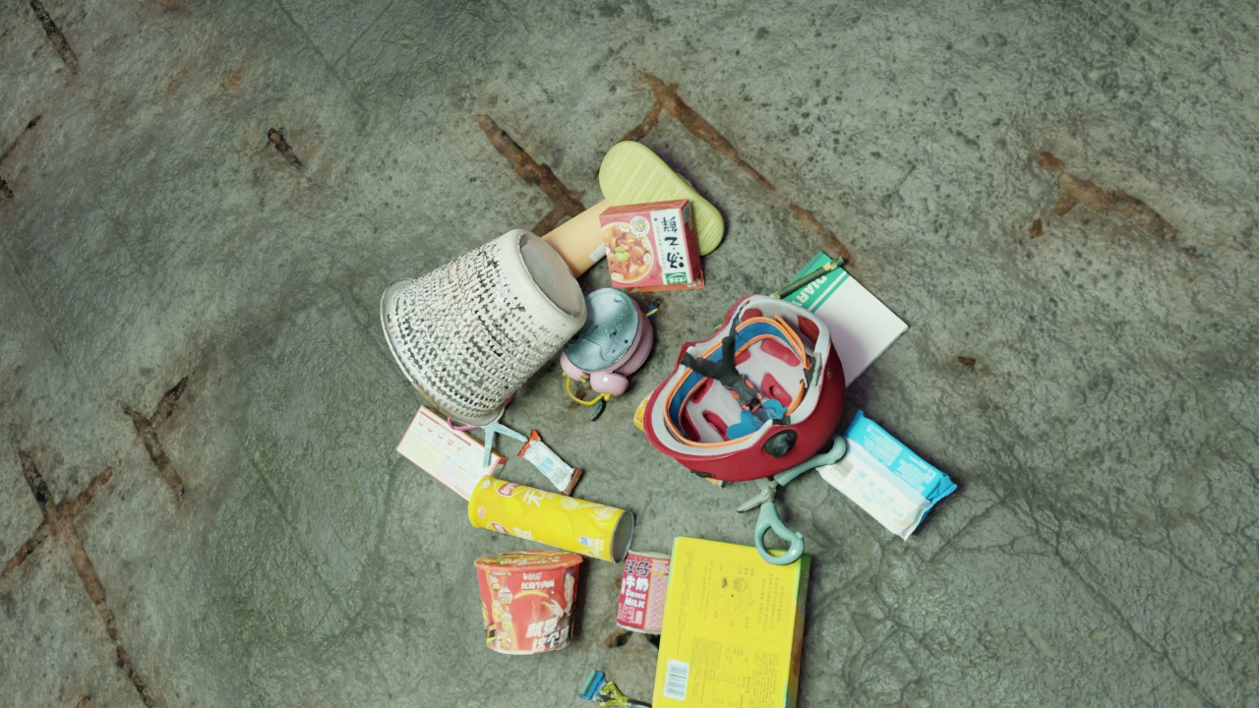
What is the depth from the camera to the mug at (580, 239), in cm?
124.5
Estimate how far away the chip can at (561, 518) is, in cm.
118.2
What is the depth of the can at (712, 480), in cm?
114.0
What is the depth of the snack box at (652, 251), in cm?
118.0
